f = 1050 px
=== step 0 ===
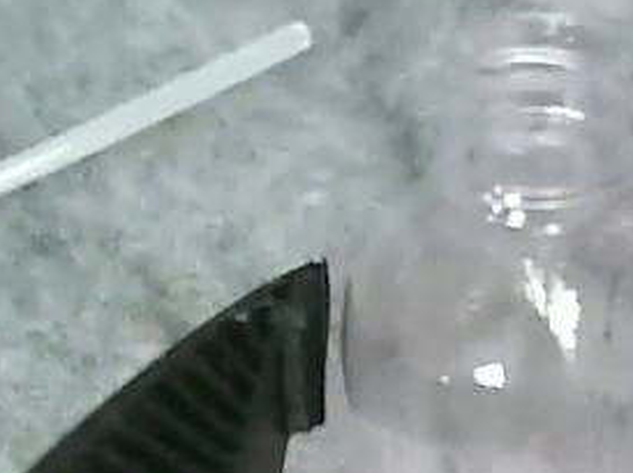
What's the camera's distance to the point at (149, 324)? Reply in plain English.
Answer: Roughly 14.6 cm.
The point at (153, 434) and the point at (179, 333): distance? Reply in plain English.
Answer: It comes to 4.1 cm.
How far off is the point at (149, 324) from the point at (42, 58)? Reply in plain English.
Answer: Estimated: 4.0 cm.
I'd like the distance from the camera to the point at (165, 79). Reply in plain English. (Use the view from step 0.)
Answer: The camera is 12.6 cm from the point at (165, 79).
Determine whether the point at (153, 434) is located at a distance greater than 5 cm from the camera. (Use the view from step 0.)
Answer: Yes.
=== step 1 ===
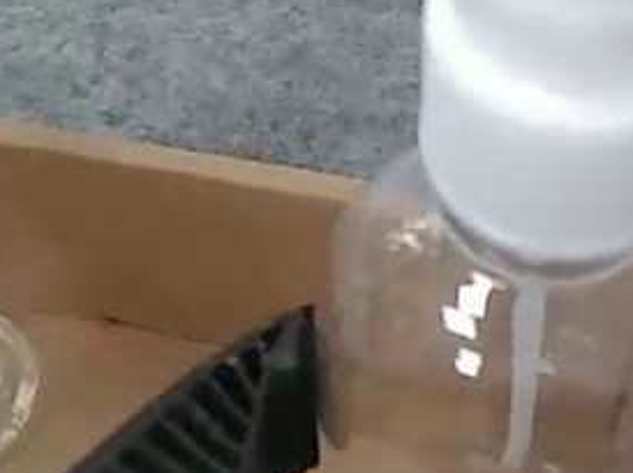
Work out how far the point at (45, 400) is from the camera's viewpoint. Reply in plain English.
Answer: I'd say 20.5 cm.
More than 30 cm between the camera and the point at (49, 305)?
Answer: No.
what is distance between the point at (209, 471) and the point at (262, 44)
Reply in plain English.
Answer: Best guess: 16.3 cm.
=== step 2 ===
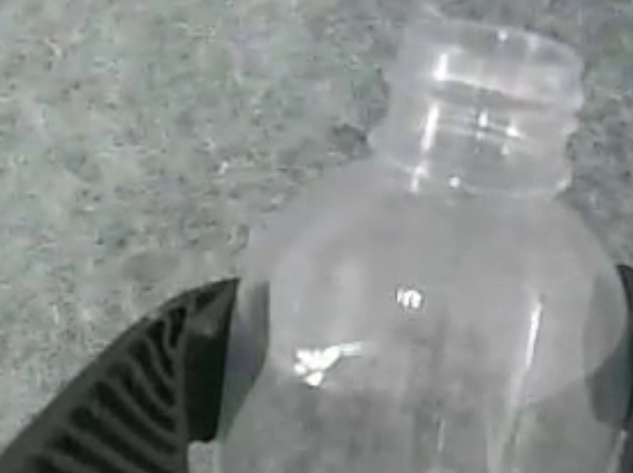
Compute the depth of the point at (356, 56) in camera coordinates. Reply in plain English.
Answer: Maybe 20.4 cm.
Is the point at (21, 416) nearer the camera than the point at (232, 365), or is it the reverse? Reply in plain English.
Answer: The point at (232, 365) is closer to the camera.
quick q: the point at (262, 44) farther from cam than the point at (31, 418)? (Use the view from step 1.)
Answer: Yes.
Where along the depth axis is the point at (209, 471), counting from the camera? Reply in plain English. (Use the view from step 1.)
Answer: Approximately 10.4 cm.
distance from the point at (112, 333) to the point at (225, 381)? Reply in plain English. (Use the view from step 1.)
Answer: About 9.9 cm, straight-line.
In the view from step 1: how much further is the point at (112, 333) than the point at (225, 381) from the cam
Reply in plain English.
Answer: The gap is 9.5 cm.
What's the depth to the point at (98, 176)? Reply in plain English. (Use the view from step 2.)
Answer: Close to 20.9 cm.
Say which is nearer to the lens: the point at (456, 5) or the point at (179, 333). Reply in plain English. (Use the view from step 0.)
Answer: The point at (456, 5), by the look of it.
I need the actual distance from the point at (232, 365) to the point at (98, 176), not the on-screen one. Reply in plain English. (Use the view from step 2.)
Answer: Looks like 9.1 cm.
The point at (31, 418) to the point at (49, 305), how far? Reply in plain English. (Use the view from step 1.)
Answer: I'd say 2.2 cm.
